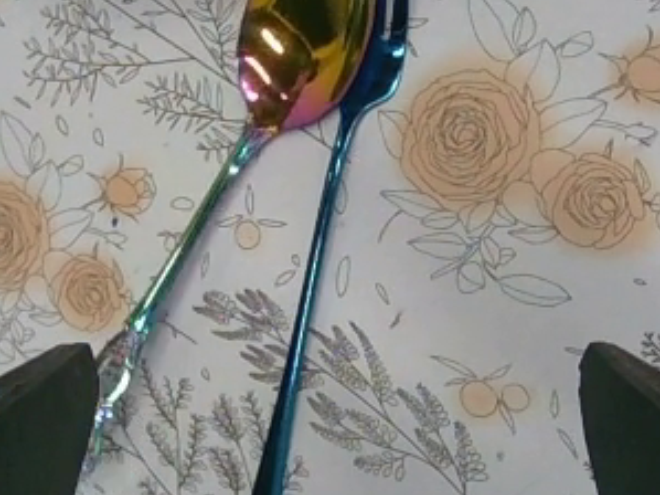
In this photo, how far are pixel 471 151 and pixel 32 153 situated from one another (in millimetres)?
156

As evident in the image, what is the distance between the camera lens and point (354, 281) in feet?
0.885

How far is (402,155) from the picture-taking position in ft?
0.863

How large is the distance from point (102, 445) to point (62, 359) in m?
0.180

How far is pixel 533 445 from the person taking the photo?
0.831 ft

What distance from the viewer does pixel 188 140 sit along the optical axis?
11.31 inches

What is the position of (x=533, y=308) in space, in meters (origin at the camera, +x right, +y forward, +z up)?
(0.059, 0.252, -0.018)

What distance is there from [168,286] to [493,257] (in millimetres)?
108

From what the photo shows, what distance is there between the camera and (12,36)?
1.015 ft

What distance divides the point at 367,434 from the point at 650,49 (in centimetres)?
14.0

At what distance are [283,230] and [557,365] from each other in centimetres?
9.4

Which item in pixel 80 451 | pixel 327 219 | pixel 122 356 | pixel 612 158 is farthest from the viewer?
pixel 122 356

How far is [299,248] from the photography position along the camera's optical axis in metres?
0.276

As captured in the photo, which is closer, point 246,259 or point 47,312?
point 246,259

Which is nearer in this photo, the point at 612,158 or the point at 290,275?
the point at 612,158

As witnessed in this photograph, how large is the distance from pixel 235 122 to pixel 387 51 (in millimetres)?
55

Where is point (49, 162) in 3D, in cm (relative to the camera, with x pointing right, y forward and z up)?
(-9.8, 30.6, 3.0)

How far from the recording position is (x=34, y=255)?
310 mm

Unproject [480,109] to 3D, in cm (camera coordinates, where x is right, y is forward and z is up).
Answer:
(4.4, 25.5, 4.1)

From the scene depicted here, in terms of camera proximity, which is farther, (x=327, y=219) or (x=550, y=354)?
(x=327, y=219)

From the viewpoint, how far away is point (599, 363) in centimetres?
13.9

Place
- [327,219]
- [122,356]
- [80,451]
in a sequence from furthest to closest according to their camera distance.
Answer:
1. [122,356]
2. [327,219]
3. [80,451]

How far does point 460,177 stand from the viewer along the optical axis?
258 millimetres
